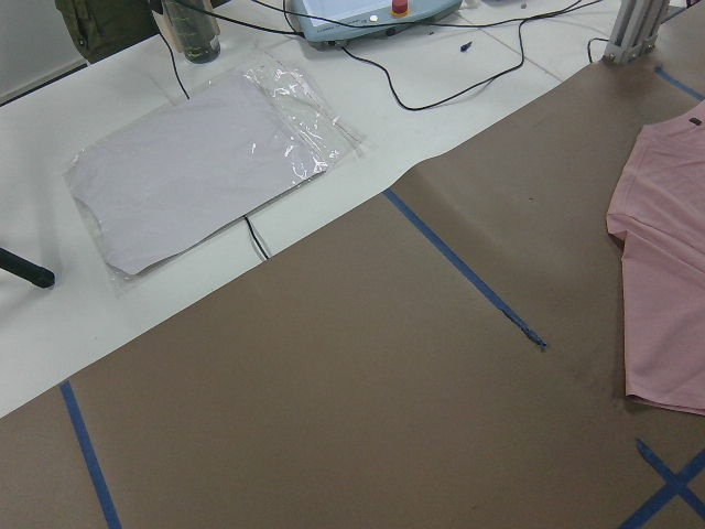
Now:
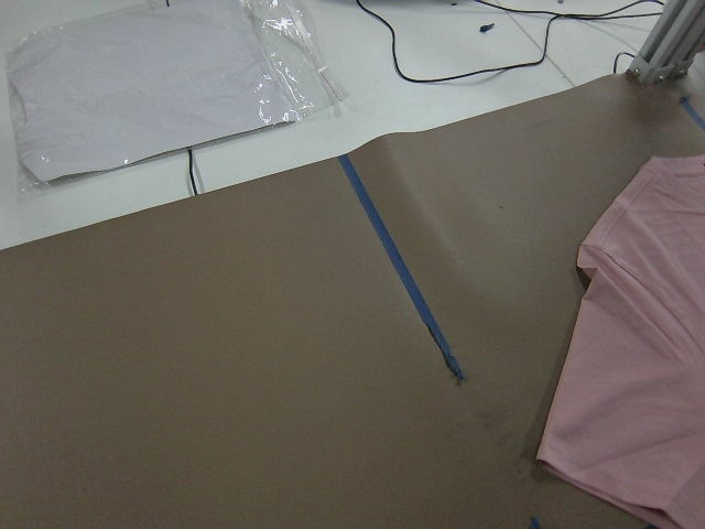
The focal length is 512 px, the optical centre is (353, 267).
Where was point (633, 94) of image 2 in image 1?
[614, 75]
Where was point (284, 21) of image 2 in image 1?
[292, 87]
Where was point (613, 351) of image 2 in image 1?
[660, 293]
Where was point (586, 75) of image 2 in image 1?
[564, 66]
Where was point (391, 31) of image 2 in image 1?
[384, 70]
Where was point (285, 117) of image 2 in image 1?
[316, 169]
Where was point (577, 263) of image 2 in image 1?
[609, 231]
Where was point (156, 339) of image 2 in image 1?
[287, 376]
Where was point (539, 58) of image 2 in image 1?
[519, 62]
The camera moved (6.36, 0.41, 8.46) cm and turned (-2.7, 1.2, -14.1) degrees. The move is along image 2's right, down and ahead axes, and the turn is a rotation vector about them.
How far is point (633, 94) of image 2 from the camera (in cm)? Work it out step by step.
Match in image 1: (614, 75)
Lens distortion: small
Corrected for the turn = (614, 75) rotated by (2.7, -1.2, 14.1) degrees = (647, 119)
Parallax in y = 119 - 94 = 25 px
Pixels from centre = 119 - 267 = -148 px
Depth = (focal length × move down - pixels from centre × move ahead) / parallax = (512 × 0.41 - (-148) × 8.46) / 25 = (209.92 - (-1252.08)) / 25 = 1462 / 25 = 58.5 cm
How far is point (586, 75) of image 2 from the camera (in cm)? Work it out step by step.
Match in image 1: (564, 66)
Lens distortion: small
Corrected for the turn = (564, 66) rotated by (2.7, -1.2, 14.1) degrees = (601, 97)
Parallax in y = 97 - 75 = 22 px
Pixels from centre = 97 - 267 = -170 px
Depth = (focal length × move down - pixels from centre × move ahead) / parallax = (512 × 0.41 - (-170) × 8.46) / 22 = (209.92 - (-1438.2)) / 22 = 1648.12 / 22 = 74.9 cm
